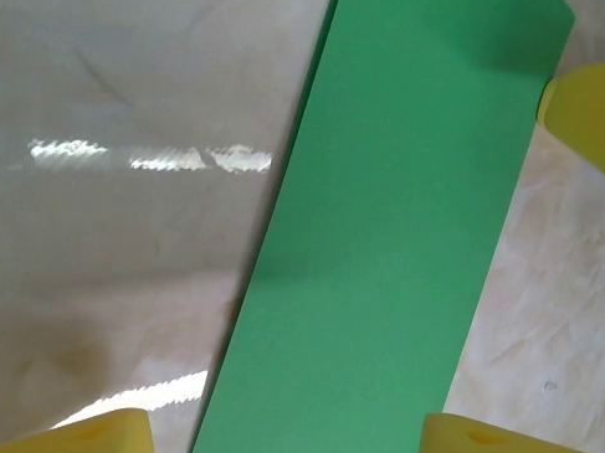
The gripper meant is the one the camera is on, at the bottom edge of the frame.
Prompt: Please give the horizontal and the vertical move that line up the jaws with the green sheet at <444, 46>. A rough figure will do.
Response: Right: 4 cm / up: 7 cm

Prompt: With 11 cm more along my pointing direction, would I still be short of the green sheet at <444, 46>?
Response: No

